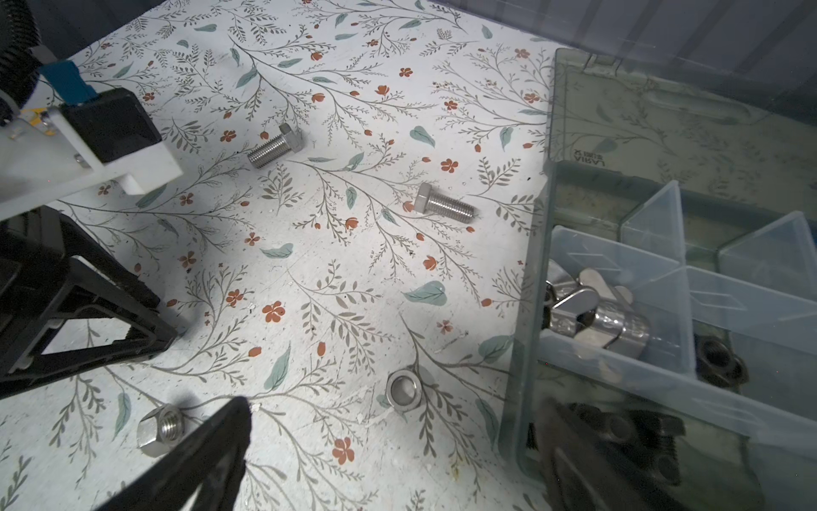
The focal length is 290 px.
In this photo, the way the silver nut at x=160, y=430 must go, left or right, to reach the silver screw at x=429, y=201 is right.
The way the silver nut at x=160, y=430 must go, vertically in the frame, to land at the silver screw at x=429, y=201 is up.
